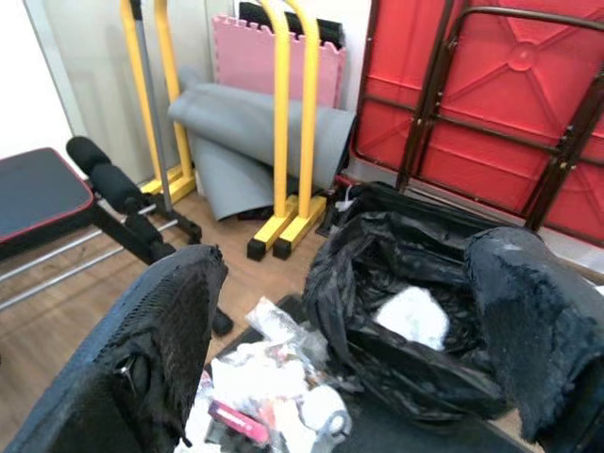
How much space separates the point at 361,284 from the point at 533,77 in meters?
0.690

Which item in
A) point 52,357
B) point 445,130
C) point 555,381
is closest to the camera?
point 555,381

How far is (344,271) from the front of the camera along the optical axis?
34.95 inches

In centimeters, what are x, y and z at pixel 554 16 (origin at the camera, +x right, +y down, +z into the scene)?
(57.7, -46.8, 87.9)

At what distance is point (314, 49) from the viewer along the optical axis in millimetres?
1016

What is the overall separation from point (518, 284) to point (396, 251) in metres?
0.979

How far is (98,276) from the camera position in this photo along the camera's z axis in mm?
1182

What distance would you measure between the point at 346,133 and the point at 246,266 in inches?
21.02

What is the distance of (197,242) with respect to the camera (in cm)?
127.6

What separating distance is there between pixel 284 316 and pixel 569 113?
35.73 inches

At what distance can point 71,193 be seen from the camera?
697mm

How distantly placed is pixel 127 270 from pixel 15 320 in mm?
305

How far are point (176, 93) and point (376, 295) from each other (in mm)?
946

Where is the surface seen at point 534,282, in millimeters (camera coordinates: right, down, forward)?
(43, 11, 71)

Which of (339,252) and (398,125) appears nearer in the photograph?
(339,252)

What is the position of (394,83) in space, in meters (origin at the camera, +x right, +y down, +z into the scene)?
(0.291, -0.431, 1.199)

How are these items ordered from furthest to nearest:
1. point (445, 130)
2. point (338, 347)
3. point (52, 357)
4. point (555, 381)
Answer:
1. point (445, 130)
2. point (52, 357)
3. point (338, 347)
4. point (555, 381)

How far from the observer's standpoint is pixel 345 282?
0.875m

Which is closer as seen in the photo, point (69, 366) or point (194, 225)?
point (69, 366)

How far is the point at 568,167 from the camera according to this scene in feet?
3.207

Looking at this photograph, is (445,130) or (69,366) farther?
(445,130)

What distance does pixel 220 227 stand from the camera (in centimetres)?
138.8

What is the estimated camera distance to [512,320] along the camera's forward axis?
0.079 m
